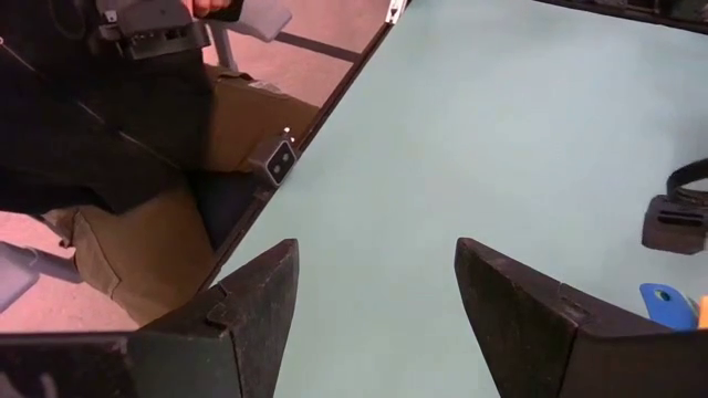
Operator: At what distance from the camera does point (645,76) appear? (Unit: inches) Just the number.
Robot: 18.2
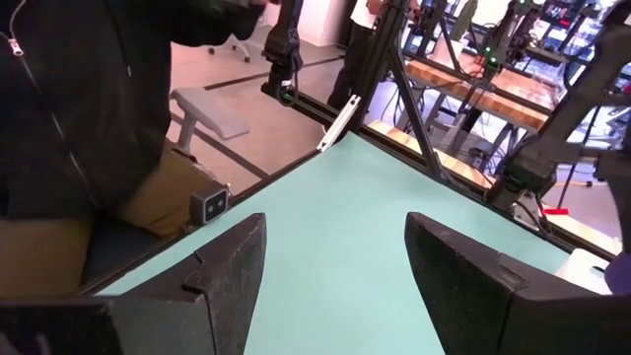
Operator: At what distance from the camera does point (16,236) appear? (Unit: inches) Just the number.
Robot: 22.9
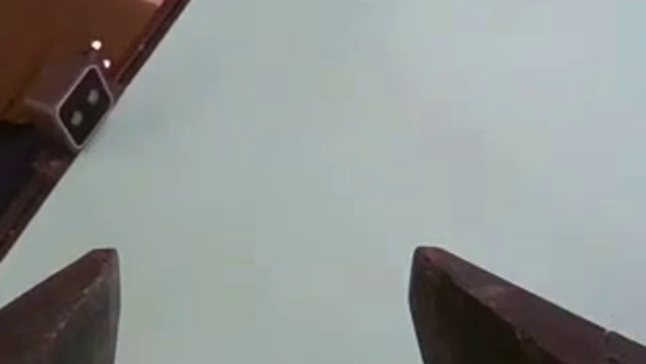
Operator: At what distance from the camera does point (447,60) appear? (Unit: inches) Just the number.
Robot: 18.4
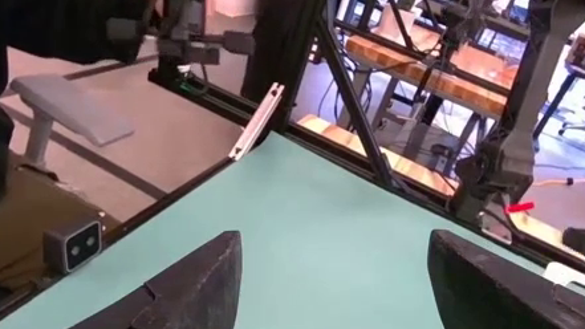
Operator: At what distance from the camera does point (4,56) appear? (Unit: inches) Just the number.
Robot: 26.7
